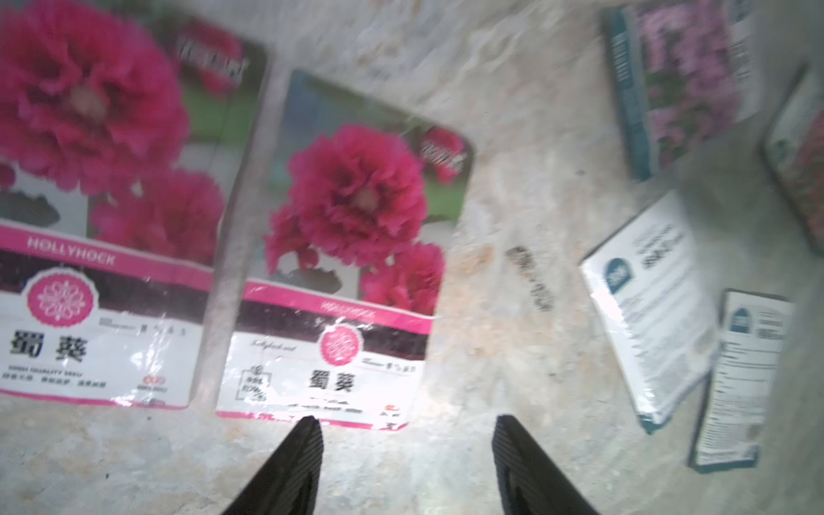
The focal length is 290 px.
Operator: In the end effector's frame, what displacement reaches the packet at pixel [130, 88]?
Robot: 12.2 cm to the left / 9.5 cm up / 8.4 cm forward
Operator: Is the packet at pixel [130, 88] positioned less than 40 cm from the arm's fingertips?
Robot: yep
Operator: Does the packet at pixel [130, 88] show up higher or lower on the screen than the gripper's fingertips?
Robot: higher
